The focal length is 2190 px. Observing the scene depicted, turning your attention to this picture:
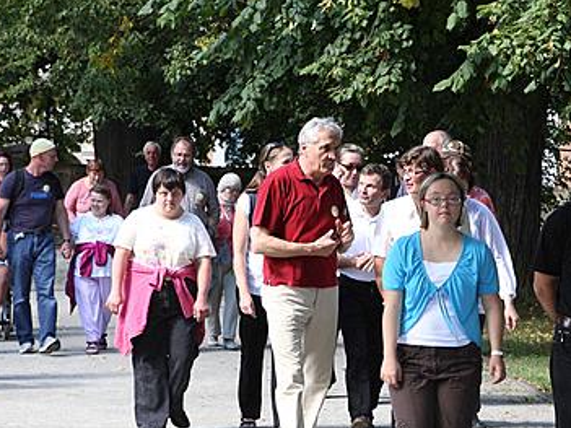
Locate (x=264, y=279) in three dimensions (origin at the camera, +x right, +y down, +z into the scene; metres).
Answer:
(-0.11, 0.33, 11.24)

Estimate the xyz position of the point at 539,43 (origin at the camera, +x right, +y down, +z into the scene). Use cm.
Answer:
(197, -133, 1700)

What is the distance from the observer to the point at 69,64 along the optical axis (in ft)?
99.3

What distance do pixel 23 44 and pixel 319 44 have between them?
33.5 ft

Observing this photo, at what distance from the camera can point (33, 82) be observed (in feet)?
106

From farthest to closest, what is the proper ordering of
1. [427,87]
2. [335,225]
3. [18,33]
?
1. [18,33]
2. [427,87]
3. [335,225]

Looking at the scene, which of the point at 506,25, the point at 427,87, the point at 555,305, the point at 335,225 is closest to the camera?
the point at 555,305

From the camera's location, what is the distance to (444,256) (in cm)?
927

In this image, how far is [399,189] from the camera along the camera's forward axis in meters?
16.5

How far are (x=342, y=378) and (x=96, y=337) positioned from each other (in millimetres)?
2795

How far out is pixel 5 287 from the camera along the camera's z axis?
1951cm

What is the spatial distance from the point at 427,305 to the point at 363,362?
159 inches

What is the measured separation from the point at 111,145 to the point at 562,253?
27206 mm

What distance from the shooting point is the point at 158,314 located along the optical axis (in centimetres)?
1304

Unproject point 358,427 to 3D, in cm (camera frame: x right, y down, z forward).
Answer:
(44, 127, 1304)

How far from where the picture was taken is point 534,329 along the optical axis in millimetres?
21781

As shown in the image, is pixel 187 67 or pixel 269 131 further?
pixel 269 131

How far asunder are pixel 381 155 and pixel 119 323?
16.0m

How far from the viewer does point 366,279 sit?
13.3 meters

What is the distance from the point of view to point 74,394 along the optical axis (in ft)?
49.8

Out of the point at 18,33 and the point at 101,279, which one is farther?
the point at 18,33

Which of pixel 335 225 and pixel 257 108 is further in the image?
pixel 257 108

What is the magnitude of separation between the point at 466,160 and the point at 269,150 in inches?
60.9
